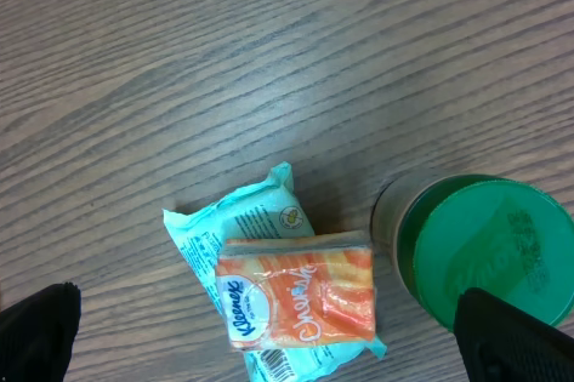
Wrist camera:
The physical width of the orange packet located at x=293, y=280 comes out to 7 centimetres.
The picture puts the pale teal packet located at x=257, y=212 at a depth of 21 centimetres.
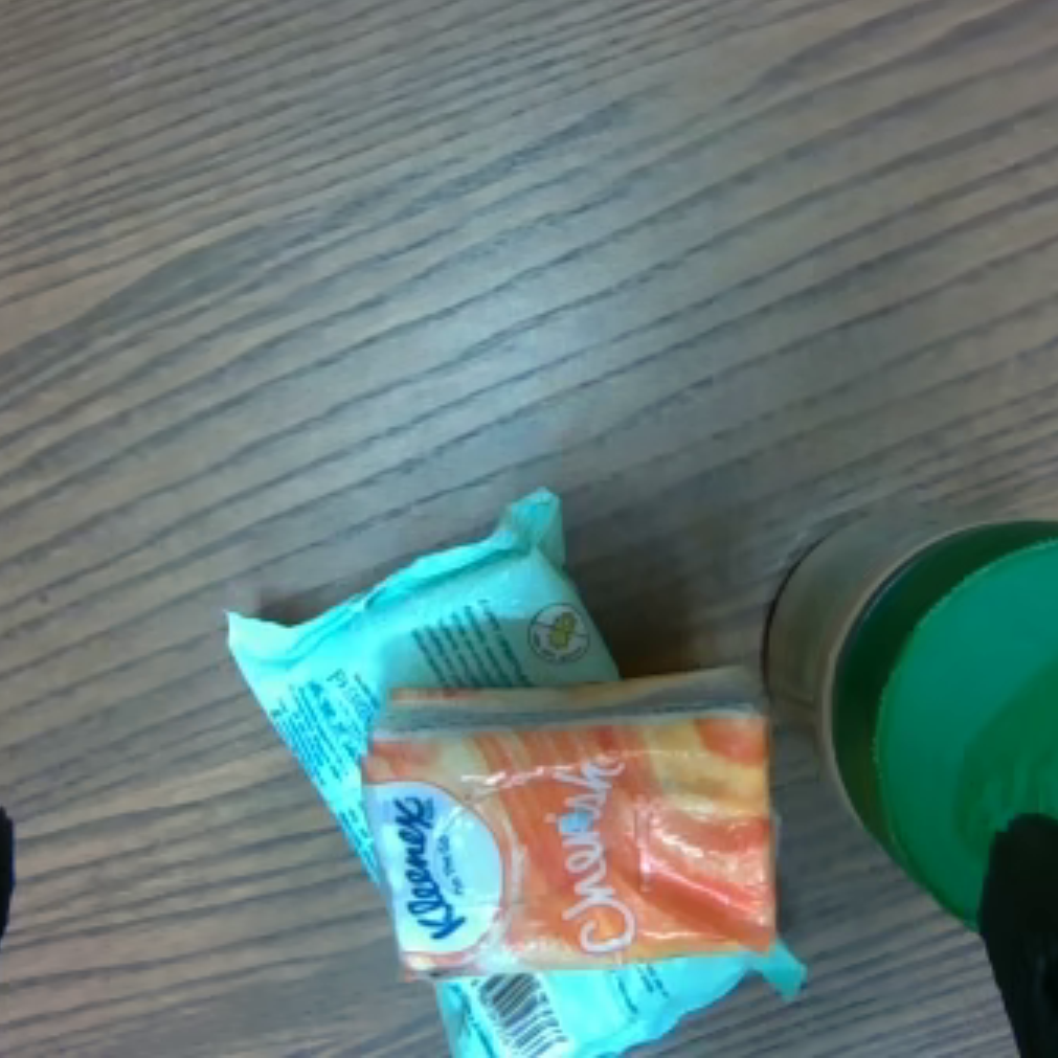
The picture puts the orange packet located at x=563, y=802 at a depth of 19 centimetres.
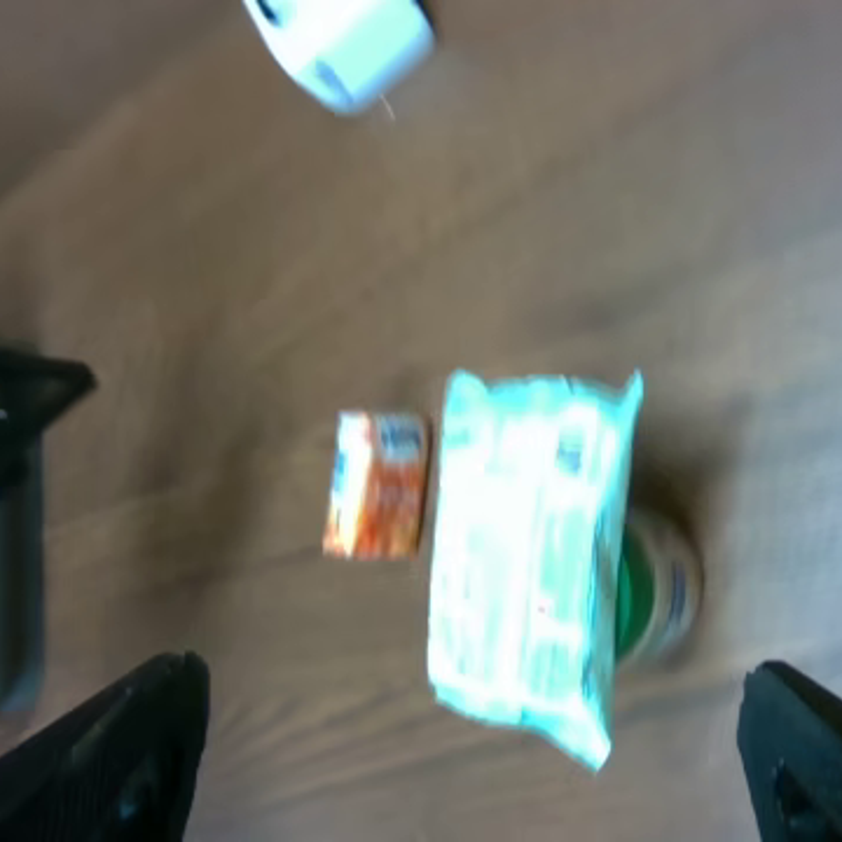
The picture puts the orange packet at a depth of 40 centimetres.
